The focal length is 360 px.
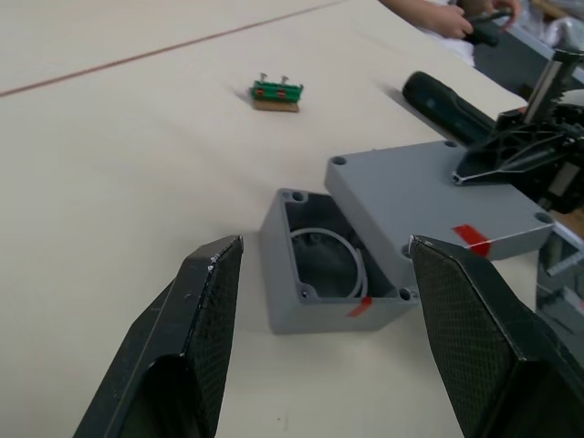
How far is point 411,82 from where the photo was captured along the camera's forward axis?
41.9 cm

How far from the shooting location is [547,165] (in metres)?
0.18

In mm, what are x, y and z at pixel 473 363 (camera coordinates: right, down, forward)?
(33, 27, 66)

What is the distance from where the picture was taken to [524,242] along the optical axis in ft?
0.51

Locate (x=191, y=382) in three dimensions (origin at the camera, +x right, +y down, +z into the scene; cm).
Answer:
(-1.7, 2.7, 5.8)

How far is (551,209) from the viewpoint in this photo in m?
0.20

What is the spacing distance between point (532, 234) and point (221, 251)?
0.14m

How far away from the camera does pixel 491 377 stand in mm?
60

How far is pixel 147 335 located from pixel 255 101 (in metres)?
0.28

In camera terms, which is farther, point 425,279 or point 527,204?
point 527,204

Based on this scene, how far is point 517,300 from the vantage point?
0.06m

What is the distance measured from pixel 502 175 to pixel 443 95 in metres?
0.27

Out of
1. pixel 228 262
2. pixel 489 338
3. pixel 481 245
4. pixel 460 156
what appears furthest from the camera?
pixel 460 156

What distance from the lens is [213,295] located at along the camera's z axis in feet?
0.23

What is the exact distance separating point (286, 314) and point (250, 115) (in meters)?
0.20

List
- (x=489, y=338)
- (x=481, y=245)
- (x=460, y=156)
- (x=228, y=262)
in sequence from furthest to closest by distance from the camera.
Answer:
(x=460, y=156) → (x=481, y=245) → (x=228, y=262) → (x=489, y=338)

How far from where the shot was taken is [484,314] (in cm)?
6.3

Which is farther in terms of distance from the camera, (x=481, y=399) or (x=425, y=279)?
(x=425, y=279)

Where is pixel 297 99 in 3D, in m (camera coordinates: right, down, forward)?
(0.004, -0.106, 0.323)

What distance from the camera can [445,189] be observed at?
0.17 metres

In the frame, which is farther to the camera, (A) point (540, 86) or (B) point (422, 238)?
(A) point (540, 86)

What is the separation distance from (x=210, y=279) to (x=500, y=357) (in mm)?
52
